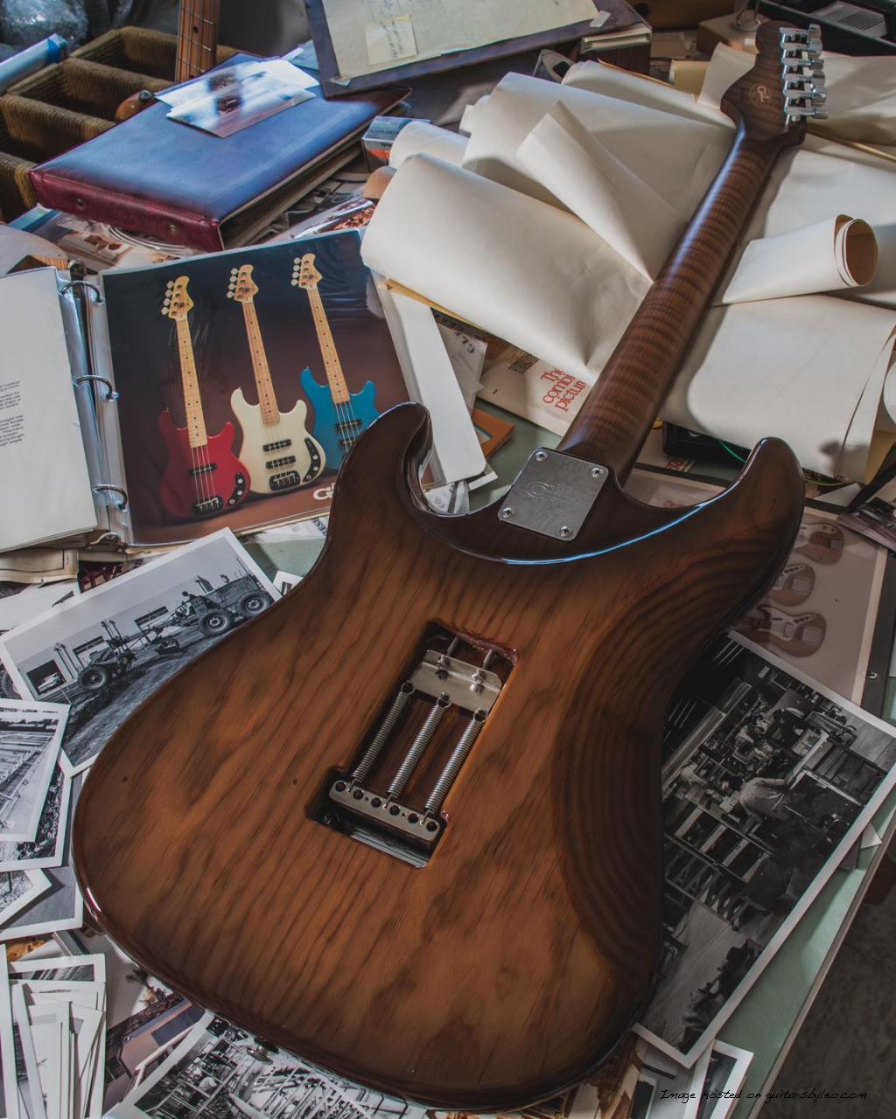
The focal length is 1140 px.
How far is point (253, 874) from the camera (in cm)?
59.4
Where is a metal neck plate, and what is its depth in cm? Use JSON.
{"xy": [553, 494], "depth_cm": 72.4}
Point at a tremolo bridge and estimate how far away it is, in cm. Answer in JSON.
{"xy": [419, 747], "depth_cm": 64.2}
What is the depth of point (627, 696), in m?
0.636
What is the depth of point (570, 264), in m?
0.877
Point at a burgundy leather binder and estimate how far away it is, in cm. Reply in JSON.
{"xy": [207, 169], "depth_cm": 101.7}
